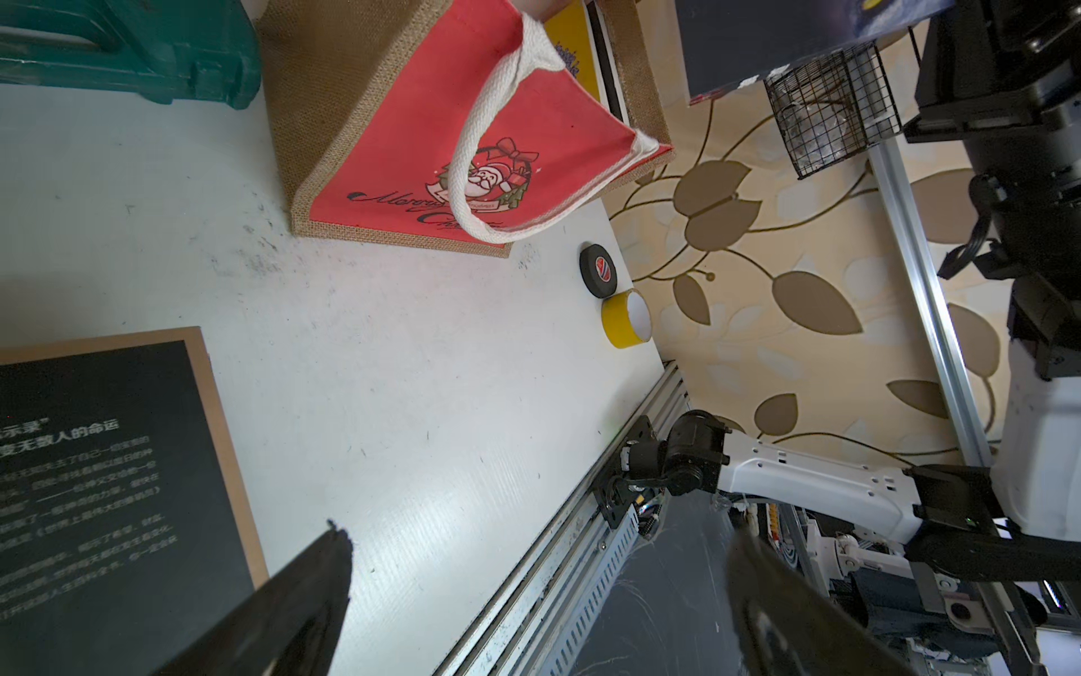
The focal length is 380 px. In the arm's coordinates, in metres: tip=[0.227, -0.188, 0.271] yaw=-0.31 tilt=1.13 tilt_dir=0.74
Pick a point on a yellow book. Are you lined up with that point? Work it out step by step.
Yellow book: at (568, 26)
Going straight down, the gripper lands at: (265, 536)
Offset right in the image ~ 0.096 m
Offset up in the image ~ 0.418 m
Image right, in the arm's axes = (cos(yaw), sin(yaw)) = (cos(-0.31), sin(-0.31)) = (0.952, -0.305)
Image up, in the arm's axes = (-sin(yaw), cos(yaw)) = (0.305, 0.952)
Move = offset right * image right + offset up * image up = 0.096 * (0.952, -0.305) + 0.418 * (0.305, 0.952) = (0.219, 0.369) m
Target = tip + move = (0.227, -0.188) + (0.219, 0.369) = (0.446, 0.181) m
Length of the move = sqrt(0.219**2 + 0.369**2) = 0.429 m
Lined up (within 0.02 m)? 0.429 >= 0.02, so no
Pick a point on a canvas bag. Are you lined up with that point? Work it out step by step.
Canvas bag: at (445, 142)
Going straight down, the gripper lands at: (265, 536)
Offset right in the image ~ 0.013 m
Offset up in the image ~ 0.238 m
Image right, in the arm's axes = (cos(yaw), sin(yaw)) = (cos(-0.31), sin(-0.31)) = (0.952, -0.305)
Image up, in the arm's axes = (-sin(yaw), cos(yaw)) = (0.305, 0.952)
Move = offset right * image right + offset up * image up = 0.013 * (0.952, -0.305) + 0.238 * (0.305, 0.952) = (0.085, 0.223) m
Target = tip + move = (0.227, -0.188) + (0.085, 0.223) = (0.312, 0.035) m
Length of the move = sqrt(0.085**2 + 0.223**2) = 0.239 m
Lined up (within 0.02 m)? 0.239 >= 0.02, so no
